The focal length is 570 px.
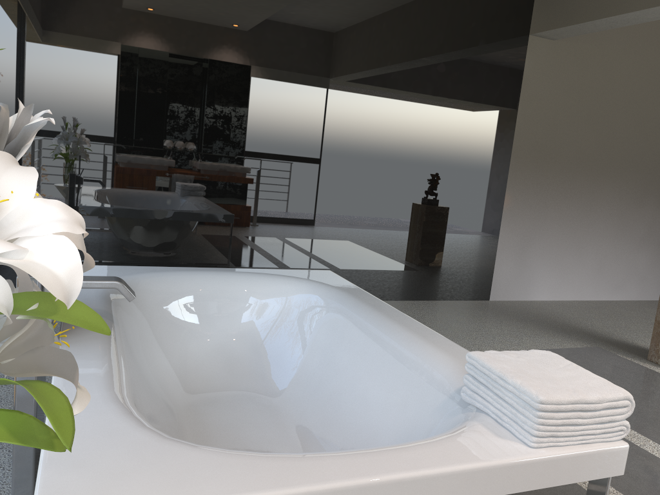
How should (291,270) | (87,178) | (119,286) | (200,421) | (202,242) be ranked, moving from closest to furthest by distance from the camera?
(119,286), (200,421), (291,270), (87,178), (202,242)

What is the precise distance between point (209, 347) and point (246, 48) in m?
2.22

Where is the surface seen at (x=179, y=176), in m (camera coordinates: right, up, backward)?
(-1.03, 0.45, -3.93)

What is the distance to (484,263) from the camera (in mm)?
5057

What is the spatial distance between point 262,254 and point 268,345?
1566 mm

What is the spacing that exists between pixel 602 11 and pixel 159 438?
4276 mm

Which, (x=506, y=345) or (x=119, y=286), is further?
(x=506, y=345)

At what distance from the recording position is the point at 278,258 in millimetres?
4309

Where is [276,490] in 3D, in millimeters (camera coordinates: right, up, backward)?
(-99, -464, -1064)

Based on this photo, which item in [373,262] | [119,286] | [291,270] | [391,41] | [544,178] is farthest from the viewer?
[544,178]

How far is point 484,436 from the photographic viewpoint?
1.37m

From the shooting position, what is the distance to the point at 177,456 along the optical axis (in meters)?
1.14

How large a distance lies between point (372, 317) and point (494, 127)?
3.05 meters

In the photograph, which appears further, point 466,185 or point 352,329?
point 466,185

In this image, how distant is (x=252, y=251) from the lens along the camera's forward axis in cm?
422

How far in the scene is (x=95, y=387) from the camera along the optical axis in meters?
1.41

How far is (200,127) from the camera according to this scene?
3927 mm

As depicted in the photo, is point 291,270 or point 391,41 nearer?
point 291,270

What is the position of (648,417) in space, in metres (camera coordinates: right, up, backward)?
(1.61, -0.89, -2.89)

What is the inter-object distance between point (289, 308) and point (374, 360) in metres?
0.71

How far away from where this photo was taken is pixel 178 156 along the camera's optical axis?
3902 millimetres

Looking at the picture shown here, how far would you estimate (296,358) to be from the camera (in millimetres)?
2663

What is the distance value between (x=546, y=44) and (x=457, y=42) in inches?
35.9
